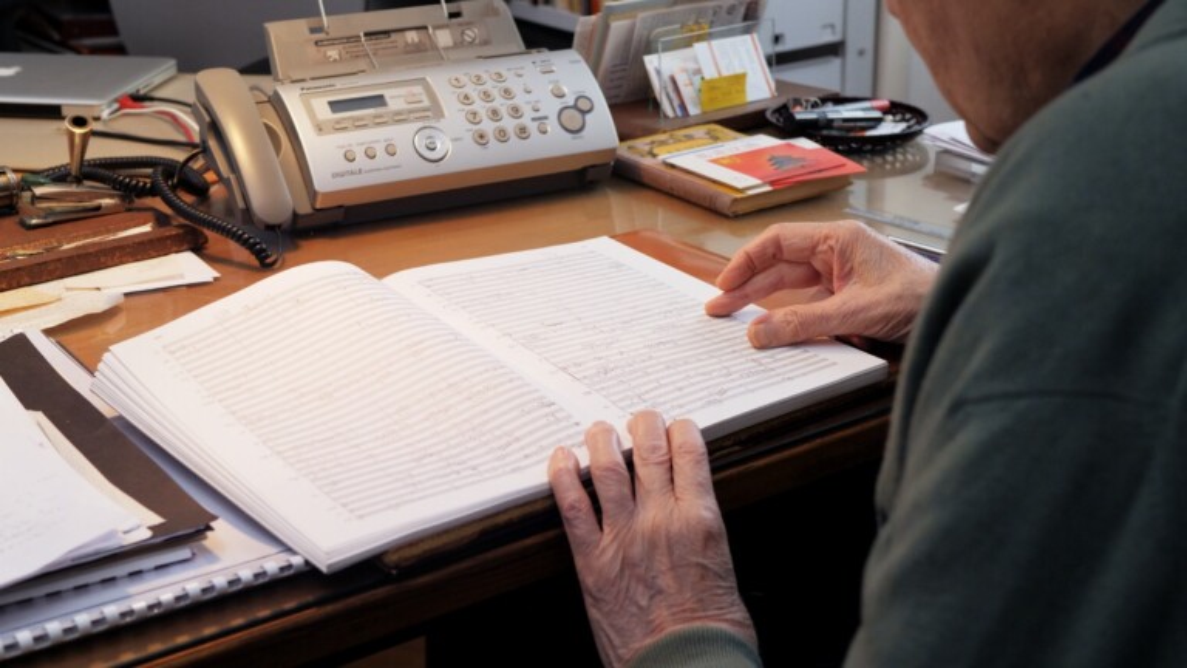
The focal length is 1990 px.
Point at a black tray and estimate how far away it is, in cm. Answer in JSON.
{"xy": [850, 135], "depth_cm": 192.0}
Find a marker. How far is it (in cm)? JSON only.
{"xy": [838, 118], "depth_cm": 195.3}
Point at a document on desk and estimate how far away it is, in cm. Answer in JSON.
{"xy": [442, 387], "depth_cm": 136.8}
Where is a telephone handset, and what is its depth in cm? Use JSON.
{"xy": [241, 147], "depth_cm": 167.6}
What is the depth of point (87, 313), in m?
1.55
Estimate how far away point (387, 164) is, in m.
1.72
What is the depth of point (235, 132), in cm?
168.1
